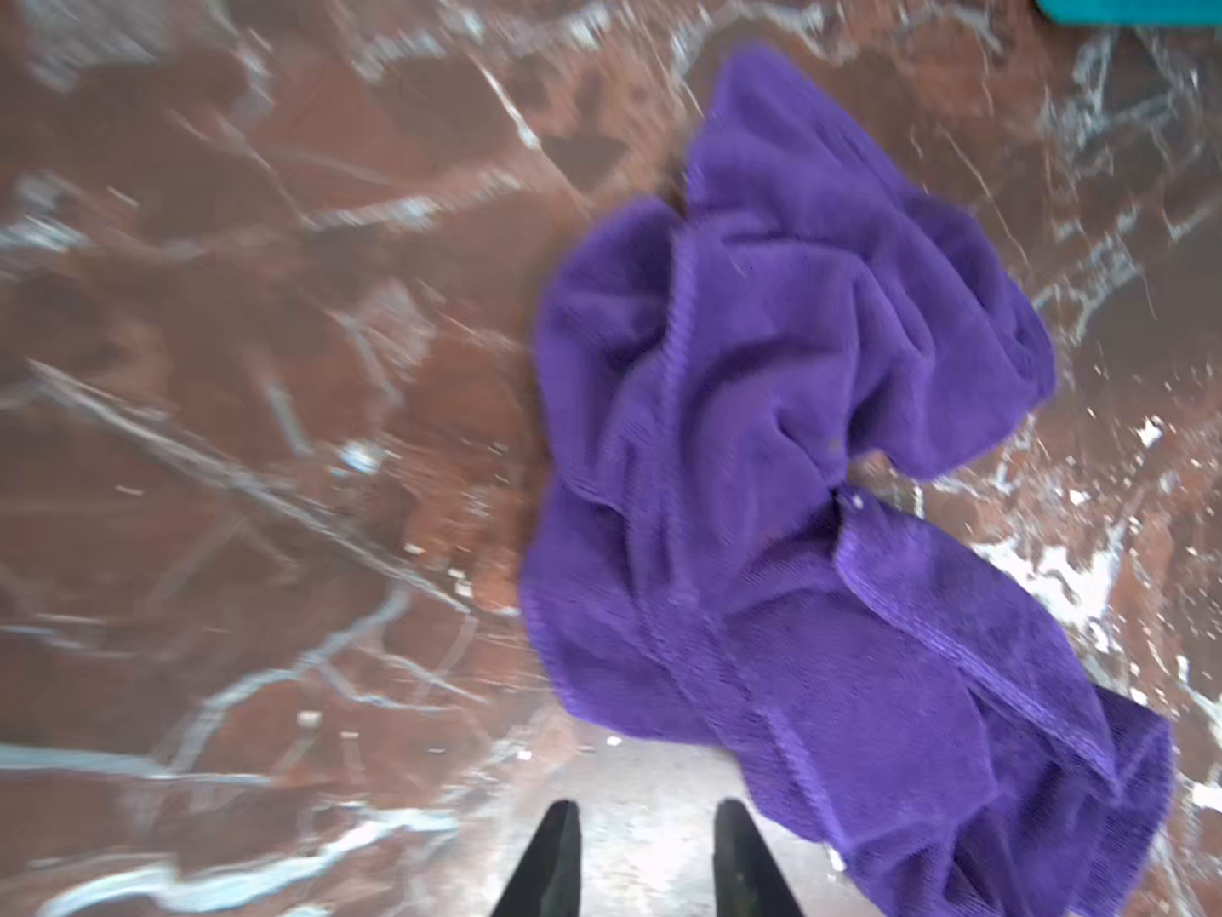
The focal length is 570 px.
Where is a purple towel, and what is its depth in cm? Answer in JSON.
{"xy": [801, 328], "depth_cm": 18.4}
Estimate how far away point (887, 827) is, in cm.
18.4
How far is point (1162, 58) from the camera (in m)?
0.27
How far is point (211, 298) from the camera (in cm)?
18.1
